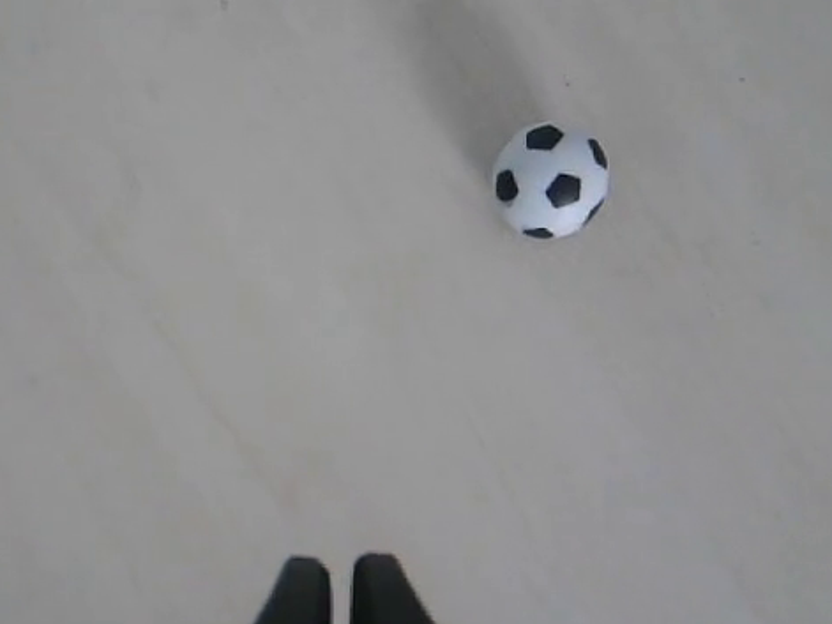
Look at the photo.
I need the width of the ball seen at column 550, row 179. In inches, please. roughly 1.4in
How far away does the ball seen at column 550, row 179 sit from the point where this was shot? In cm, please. Its depth is about 25.9cm.
